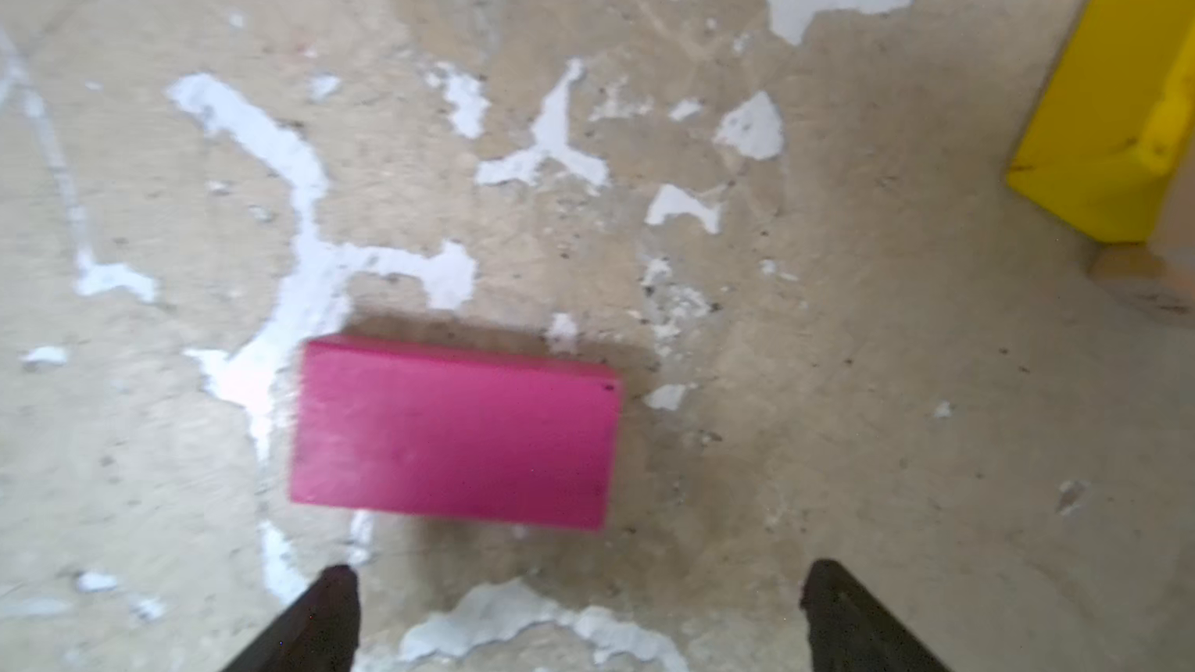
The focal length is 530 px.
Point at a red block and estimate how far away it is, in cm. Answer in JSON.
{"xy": [431, 430], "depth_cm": 9.8}
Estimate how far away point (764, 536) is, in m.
0.120
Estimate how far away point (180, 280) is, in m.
0.109
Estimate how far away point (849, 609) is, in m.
0.077
